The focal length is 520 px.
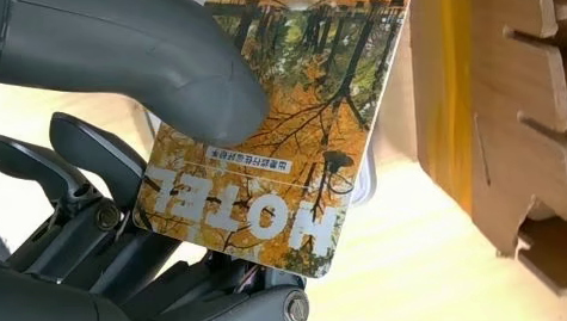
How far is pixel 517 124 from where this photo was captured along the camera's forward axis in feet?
0.559

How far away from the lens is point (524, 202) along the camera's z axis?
17.3 centimetres

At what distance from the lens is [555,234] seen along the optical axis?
18.8cm

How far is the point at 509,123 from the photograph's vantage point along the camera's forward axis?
0.576 ft

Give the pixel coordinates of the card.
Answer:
(293, 82)

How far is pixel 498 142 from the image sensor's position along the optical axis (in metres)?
0.185

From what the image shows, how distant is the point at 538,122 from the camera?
15.9 centimetres

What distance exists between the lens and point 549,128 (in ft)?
0.520

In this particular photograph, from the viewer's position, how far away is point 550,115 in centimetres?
15.3
